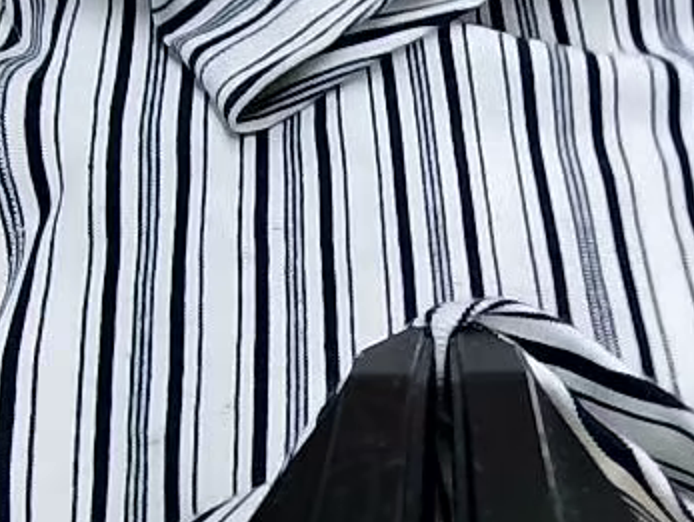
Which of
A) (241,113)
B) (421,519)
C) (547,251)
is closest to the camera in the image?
(421,519)

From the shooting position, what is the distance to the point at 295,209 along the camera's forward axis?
161 millimetres

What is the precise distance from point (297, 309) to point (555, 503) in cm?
9.9

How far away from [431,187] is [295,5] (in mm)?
62

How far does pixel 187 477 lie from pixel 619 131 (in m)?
0.132

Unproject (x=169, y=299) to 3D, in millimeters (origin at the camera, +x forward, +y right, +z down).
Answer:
(158, -42, 10)

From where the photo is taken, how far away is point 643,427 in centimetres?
10.9

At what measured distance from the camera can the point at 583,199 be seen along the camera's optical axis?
0.142m

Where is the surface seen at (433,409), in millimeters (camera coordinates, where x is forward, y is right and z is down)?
(77, 11, 19)

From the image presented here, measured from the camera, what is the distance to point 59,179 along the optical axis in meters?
0.178

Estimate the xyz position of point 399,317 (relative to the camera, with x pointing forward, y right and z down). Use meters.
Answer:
(0.142, 0.012, 0.013)

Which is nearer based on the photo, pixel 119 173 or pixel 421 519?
pixel 421 519

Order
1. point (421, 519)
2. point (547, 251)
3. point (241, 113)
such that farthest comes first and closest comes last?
point (241, 113)
point (547, 251)
point (421, 519)

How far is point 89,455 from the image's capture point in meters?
0.147

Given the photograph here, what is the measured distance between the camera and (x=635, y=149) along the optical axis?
0.474ft

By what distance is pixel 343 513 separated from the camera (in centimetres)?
6.0

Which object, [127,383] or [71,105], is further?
[71,105]

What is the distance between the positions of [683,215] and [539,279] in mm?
39

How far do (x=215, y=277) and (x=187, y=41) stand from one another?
0.070 m

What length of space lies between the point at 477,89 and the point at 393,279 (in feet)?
0.183

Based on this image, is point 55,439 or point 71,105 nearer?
point 55,439

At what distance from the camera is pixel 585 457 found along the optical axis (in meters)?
0.061

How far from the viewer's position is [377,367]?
0.081m
